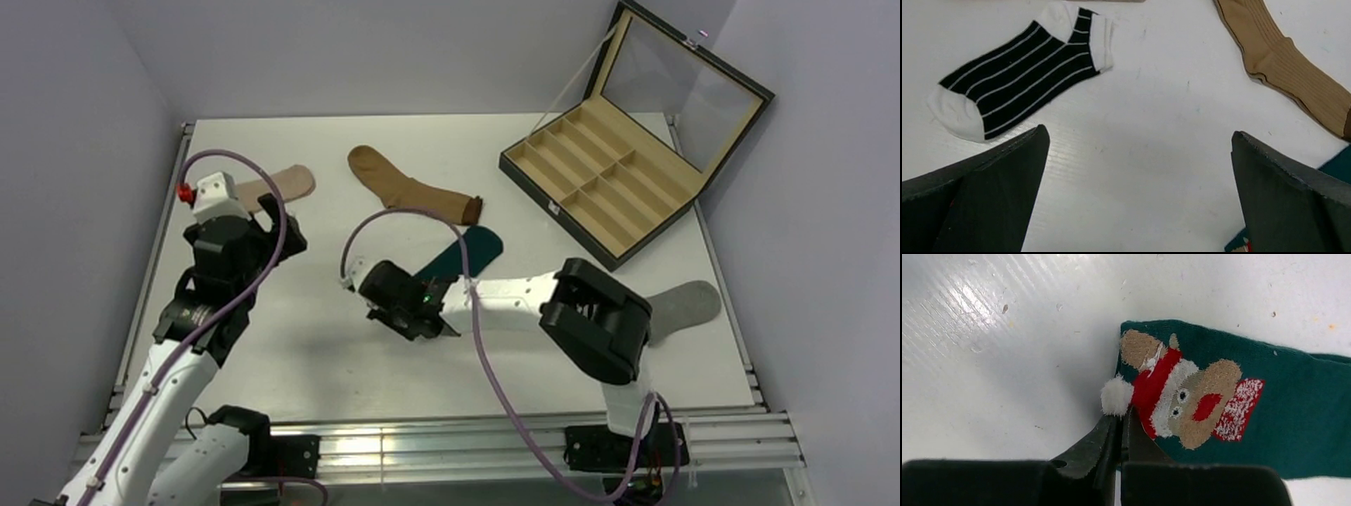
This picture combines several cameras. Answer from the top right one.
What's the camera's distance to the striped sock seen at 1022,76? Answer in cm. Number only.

33.9

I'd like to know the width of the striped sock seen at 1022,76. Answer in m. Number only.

0.080

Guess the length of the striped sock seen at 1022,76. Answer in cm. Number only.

20.7

